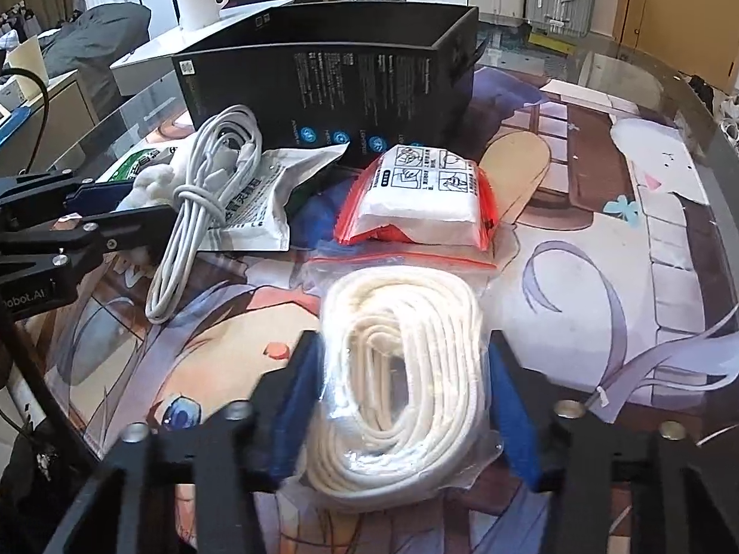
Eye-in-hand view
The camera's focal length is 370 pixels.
[request] The red-edged packet seen at [421, 195]: how wide? (in millimeters) Leave out the unit.
[reply] 66
[request] What's the camera's distance to the black box seen at [325, 82]? (in millimeters) Leave out the unit.
[reply] 165
[request] What's the distance from my viewpoint to the red-edged packet seen at [421, 195]? (in millimeters) Leave out the unit.
[reply] 152
